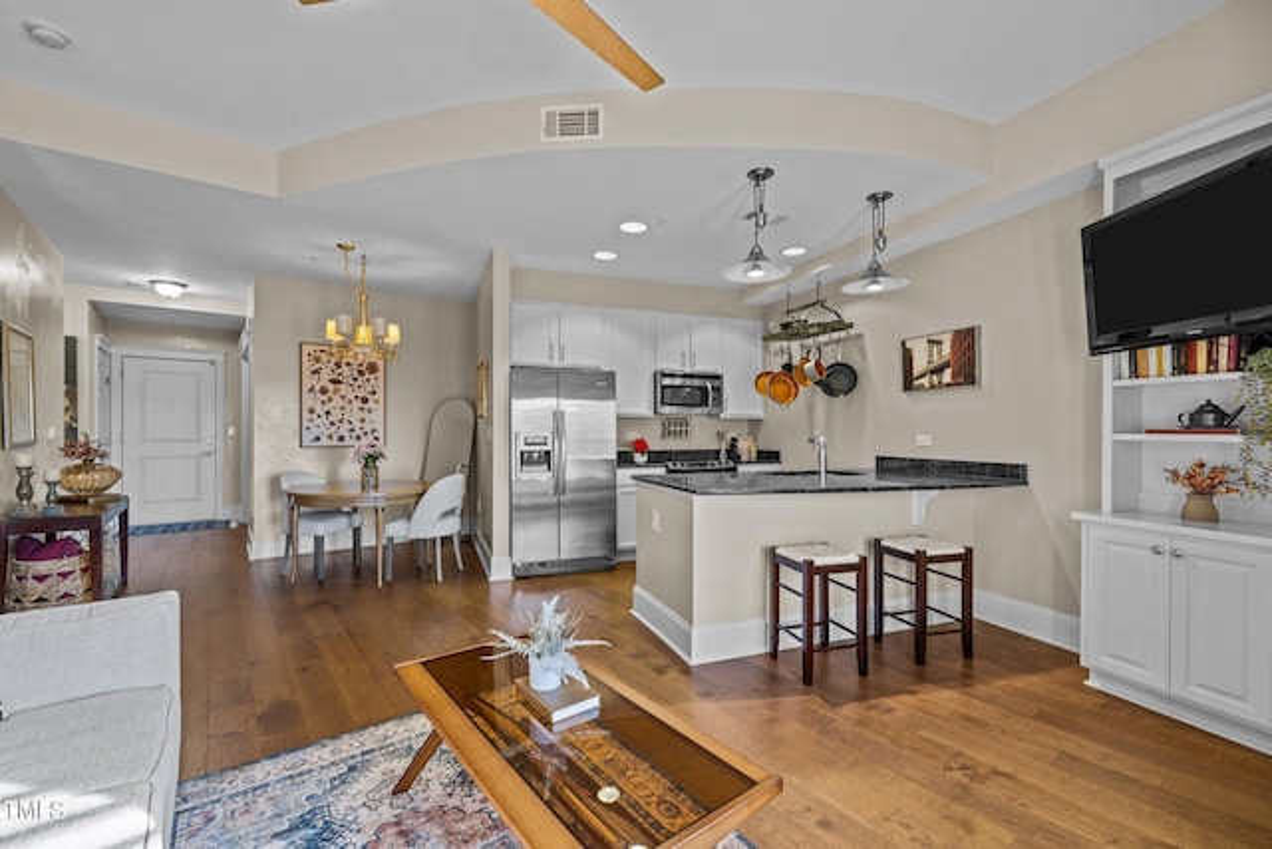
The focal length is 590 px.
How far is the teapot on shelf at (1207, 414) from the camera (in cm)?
256.1
